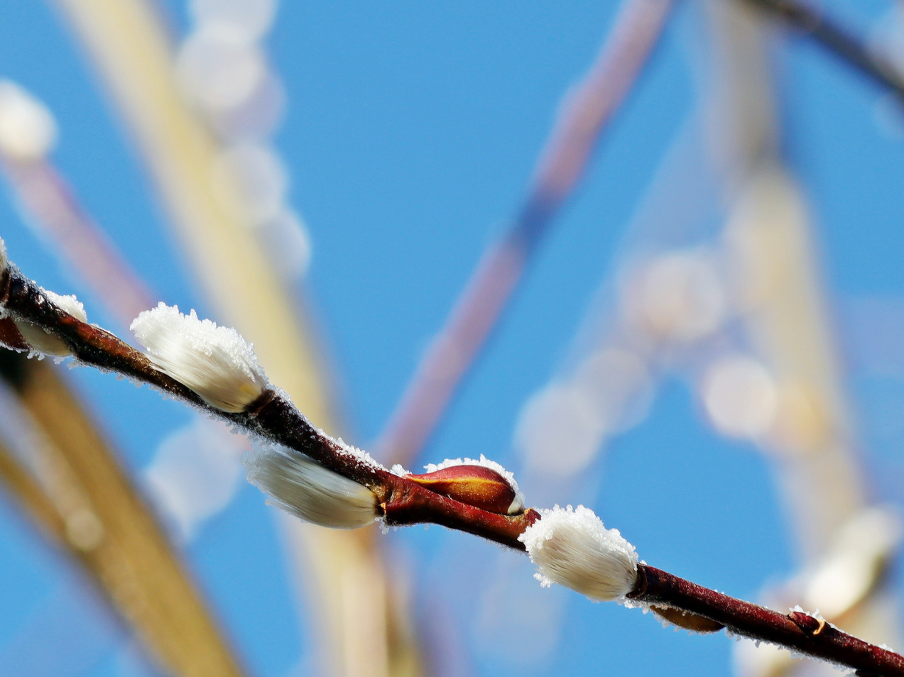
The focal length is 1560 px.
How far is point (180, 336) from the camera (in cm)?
15.1
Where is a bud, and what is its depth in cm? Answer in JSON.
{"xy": [202, 357], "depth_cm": 14.9}
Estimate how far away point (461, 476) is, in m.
0.160
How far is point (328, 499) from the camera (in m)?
0.155
